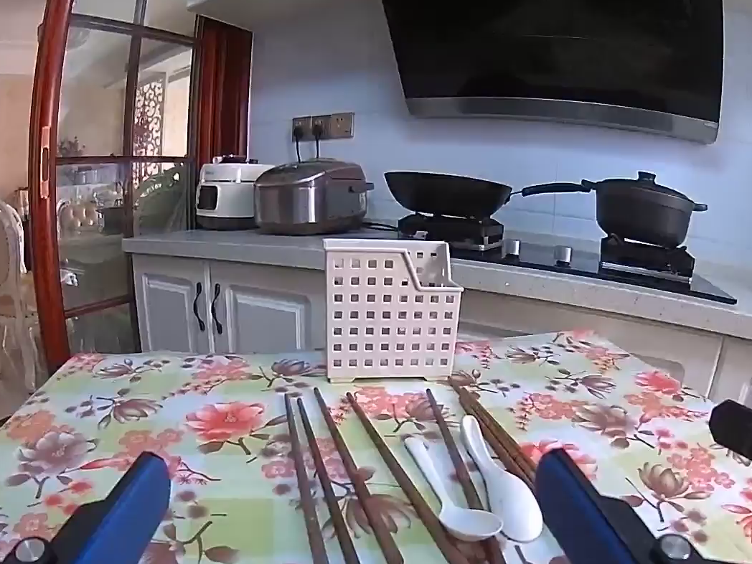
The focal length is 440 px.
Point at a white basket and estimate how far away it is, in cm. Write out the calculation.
Location: (392, 295)
Edges: (326, 310), (459, 308)
Apparent size = sqrt((459 - 326)^2 + (310 - 308)^2) = 133 px
True size: about 14.1 cm
Depth = focal length * true size / apparent size = 440 * 14.1 / 133 = 46.6 cm
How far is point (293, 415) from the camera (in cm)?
40.4
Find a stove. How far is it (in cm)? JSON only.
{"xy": [476, 240], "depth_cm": 92.8}
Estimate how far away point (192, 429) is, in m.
0.37
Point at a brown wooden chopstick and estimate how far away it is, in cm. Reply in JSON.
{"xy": [456, 560], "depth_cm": 23.2}
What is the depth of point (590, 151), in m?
1.04
